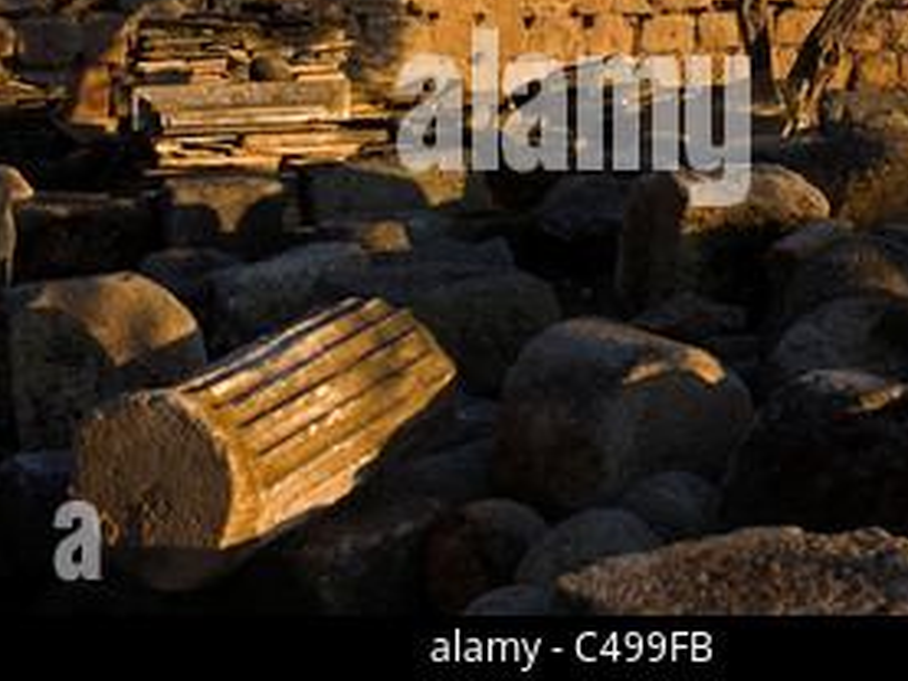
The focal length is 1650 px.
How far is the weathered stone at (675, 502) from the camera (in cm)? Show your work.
Endpoints: (618, 503), (720, 503)
Physical span ≈ 24.8 cm
Span in the image = 720 - 618 = 102 px
Distance from the camera = focal length × physical span / span in the image = 1650 × 24.8 / 102 = 401.2 cm
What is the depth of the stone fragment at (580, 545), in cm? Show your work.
Endpoints: (514, 580), (654, 532)
Physical span ≈ 33.0 cm
Span in the image = √((654 - 514)² + (580 - 532)²) = 148 px
Distance from the camera = focal length × physical span / span in the image = 1650 × 33.0 / 148 = 367.9 cm
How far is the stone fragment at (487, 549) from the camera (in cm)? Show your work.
Endpoints: (426, 591), (548, 524)
Physical span ≈ 33.1 cm
Span in the image = √((548 - 426)² + (591 - 524)²) = 139 px
Distance from the camera = focal length × physical span / span in the image = 1650 × 33.1 / 139 = 392.9 cm
